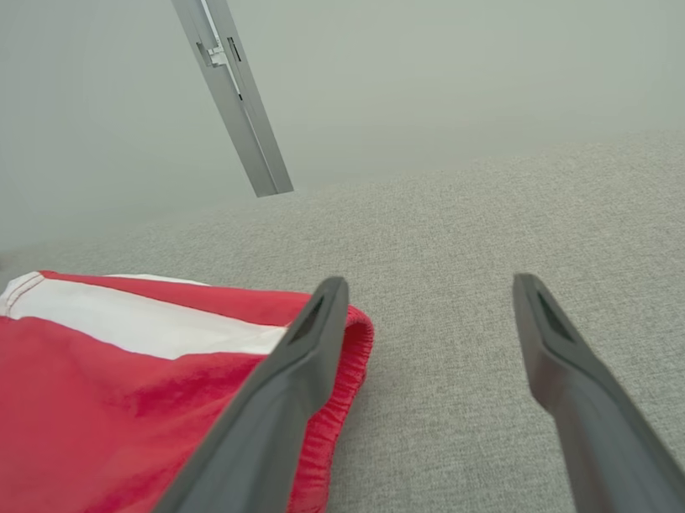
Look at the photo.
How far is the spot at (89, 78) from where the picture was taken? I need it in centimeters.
About 72.3 centimeters
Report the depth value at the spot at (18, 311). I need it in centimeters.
About 33.6 centimeters
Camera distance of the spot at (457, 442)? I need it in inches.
About 7.0 inches
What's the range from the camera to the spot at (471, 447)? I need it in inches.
About 6.9 inches
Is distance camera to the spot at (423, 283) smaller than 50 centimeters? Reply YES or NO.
YES
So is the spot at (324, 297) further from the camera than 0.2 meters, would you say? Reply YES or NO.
NO
